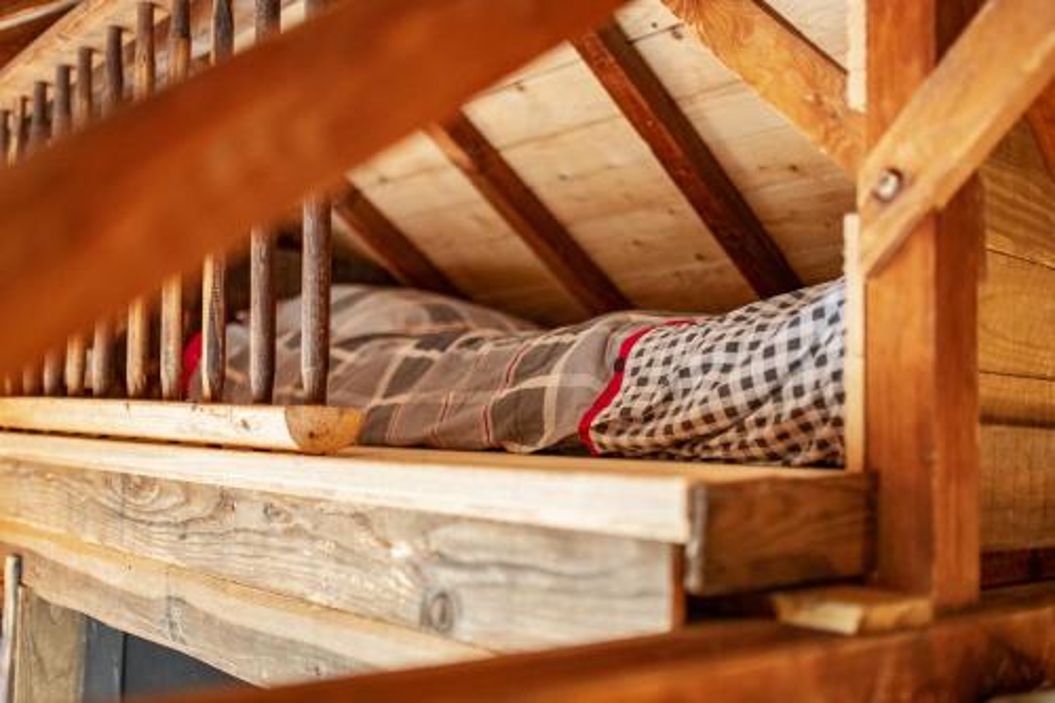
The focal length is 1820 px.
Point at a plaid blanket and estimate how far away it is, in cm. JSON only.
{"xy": [579, 378], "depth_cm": 373.7}
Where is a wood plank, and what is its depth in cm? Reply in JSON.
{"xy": [686, 159], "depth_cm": 454.9}
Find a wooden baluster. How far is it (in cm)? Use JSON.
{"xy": [108, 328], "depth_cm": 423.1}
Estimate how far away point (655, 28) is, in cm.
435.8
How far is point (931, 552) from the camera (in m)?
2.965
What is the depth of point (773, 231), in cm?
471.9
